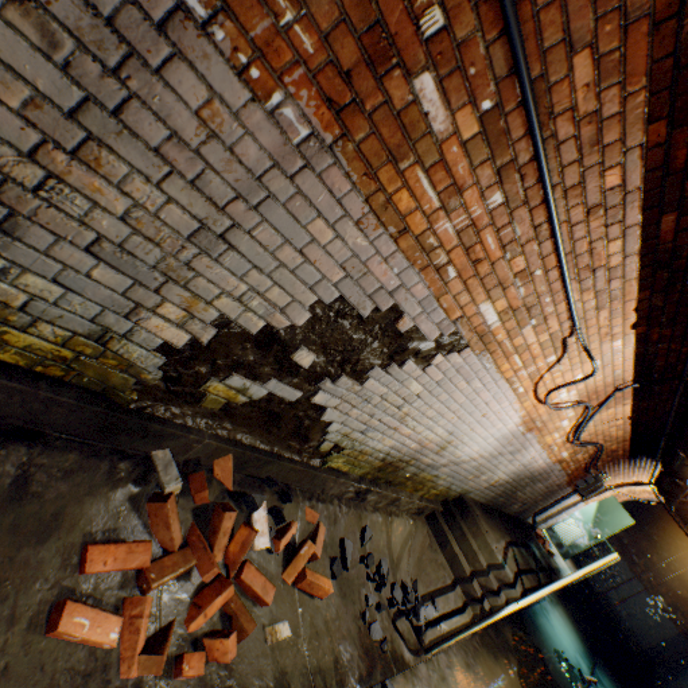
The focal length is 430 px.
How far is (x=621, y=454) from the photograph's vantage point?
7971 millimetres

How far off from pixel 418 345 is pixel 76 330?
76.7 inches

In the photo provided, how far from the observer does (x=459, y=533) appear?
19.4 ft

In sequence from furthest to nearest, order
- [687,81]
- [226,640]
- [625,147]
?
[226,640], [625,147], [687,81]

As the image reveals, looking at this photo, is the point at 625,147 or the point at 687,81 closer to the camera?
the point at 687,81

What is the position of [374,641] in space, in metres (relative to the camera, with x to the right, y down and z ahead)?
(0.27, 2.57, 3.90)

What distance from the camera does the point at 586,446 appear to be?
6855mm

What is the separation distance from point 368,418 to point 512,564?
4395 millimetres

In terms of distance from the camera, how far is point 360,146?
1630mm

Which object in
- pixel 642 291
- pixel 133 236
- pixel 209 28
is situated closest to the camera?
pixel 209 28

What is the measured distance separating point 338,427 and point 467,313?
1.30 meters

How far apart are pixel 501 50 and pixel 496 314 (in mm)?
1727

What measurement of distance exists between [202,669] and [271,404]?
1.38 m

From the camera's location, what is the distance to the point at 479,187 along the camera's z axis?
2.00 metres

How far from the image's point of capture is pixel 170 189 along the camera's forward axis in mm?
1498

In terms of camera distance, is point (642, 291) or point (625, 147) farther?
point (642, 291)

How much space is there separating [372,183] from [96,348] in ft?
4.63

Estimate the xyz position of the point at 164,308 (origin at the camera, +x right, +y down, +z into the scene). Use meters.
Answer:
(-0.79, -0.16, 1.89)

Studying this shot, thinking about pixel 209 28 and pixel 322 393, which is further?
pixel 322 393

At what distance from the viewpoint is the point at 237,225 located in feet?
5.60

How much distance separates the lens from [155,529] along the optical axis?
239cm

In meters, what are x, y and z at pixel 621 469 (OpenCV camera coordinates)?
(5.81, 2.59, 9.26)

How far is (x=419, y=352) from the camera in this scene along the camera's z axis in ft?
9.68
